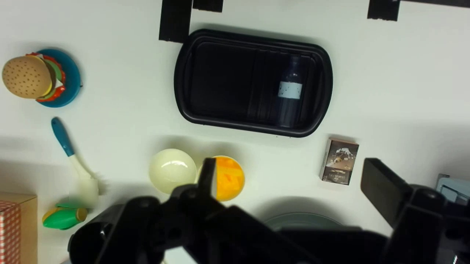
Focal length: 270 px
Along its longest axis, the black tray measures 260 mm.
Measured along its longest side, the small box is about 78 mm.
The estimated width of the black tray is 154 mm.
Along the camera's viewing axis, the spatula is 497 mm out.
